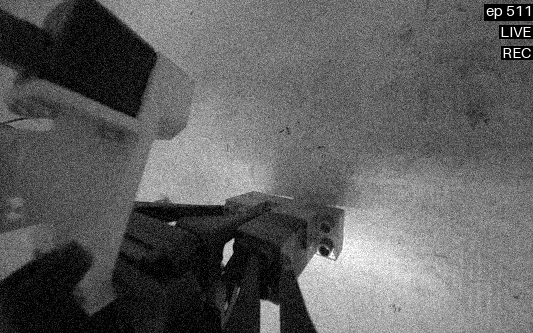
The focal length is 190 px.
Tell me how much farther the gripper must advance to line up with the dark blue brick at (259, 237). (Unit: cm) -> 0.8
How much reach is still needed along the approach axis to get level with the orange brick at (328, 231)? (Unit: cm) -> 4.2
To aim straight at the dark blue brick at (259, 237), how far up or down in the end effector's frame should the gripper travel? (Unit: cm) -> 1.2 up
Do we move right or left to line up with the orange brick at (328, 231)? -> right
